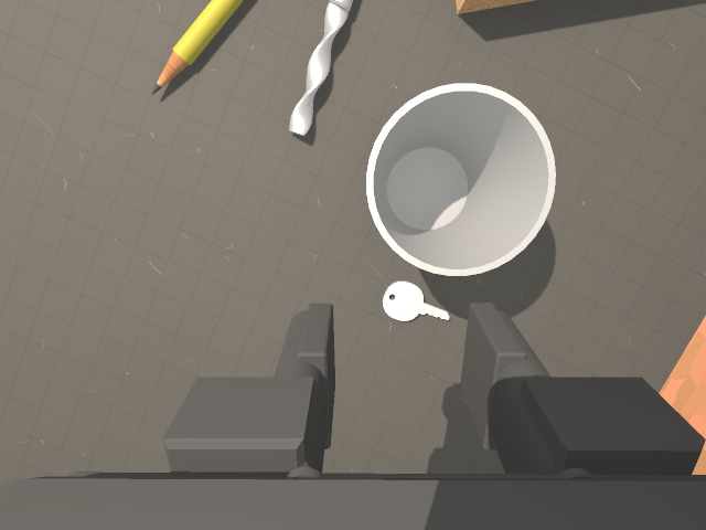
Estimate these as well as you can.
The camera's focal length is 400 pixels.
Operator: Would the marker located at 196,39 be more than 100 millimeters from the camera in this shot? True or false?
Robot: True
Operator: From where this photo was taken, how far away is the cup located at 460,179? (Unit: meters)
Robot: Roughly 0.245 meters
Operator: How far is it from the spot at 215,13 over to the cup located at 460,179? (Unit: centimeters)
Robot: Roughly 16.9 centimeters
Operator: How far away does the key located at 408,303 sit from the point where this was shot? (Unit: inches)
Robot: Roughly 10.1 inches
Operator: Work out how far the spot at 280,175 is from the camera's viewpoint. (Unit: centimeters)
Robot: Roughly 24.9 centimeters
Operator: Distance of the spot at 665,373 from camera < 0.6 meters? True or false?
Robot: True
